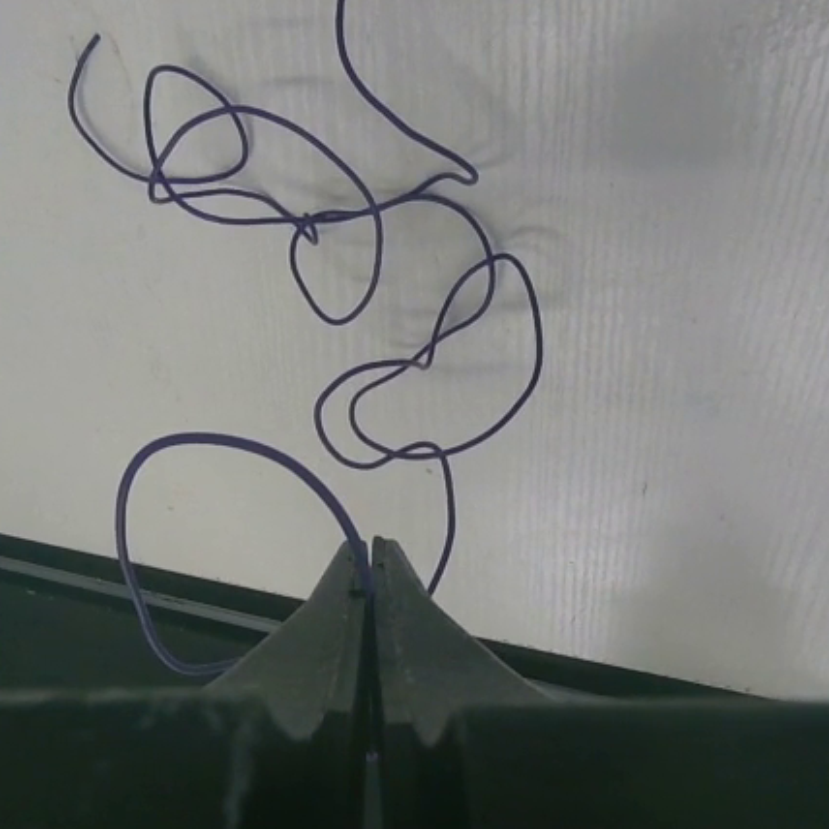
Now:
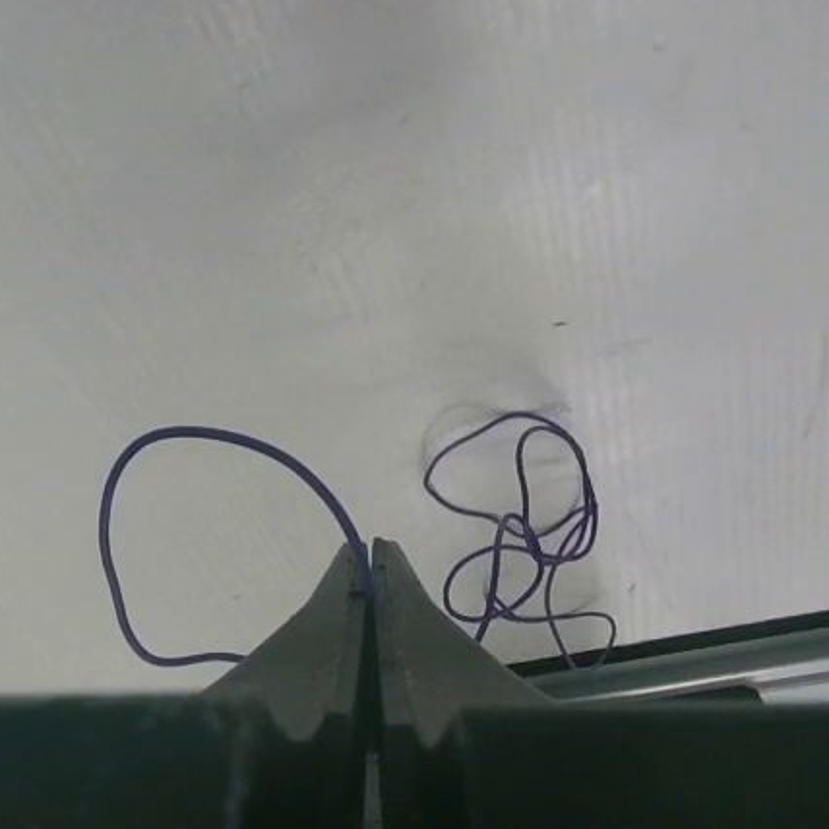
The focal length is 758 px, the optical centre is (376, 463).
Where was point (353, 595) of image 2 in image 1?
on the gripper
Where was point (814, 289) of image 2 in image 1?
out of view
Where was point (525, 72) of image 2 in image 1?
out of view
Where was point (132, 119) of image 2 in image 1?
out of view
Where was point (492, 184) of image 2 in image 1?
out of view
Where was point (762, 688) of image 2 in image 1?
out of view
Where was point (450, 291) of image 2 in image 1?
out of view
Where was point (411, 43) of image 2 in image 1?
out of view
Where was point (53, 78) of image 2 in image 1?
out of view
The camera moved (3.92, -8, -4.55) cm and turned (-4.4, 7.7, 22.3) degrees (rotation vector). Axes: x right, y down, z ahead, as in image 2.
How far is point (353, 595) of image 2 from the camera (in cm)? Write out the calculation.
Same point in image 1: it moves with the camera, so can't triangulate
Estimated depth: about 11.2 cm
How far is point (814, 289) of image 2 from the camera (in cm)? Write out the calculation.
Same point in image 1: out of view, so can't triangulate
Estimated depth: about 24.0 cm
